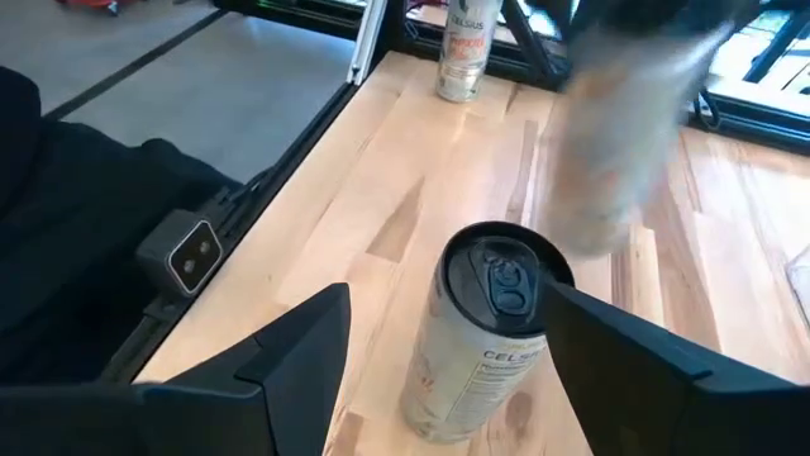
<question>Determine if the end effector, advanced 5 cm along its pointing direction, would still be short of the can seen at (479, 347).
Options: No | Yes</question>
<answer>No</answer>
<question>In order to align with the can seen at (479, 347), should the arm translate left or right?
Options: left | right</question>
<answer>right</answer>
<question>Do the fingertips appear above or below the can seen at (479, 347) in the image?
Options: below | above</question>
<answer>above</answer>
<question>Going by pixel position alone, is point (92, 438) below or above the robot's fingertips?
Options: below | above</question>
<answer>below</answer>
